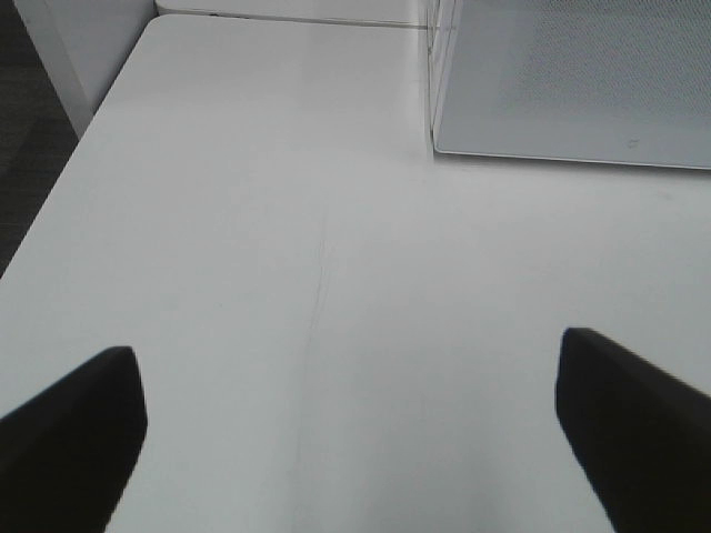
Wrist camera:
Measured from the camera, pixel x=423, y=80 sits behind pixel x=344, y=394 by 9.5 inches.
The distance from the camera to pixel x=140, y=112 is 22.9 inches.
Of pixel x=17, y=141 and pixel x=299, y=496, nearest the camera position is pixel x=299, y=496.
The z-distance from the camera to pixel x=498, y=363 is 15.8 inches.
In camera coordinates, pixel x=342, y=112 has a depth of 23.1 inches.
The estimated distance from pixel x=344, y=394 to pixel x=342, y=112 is 12.6 inches.
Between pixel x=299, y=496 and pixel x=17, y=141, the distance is 68.7 inches.
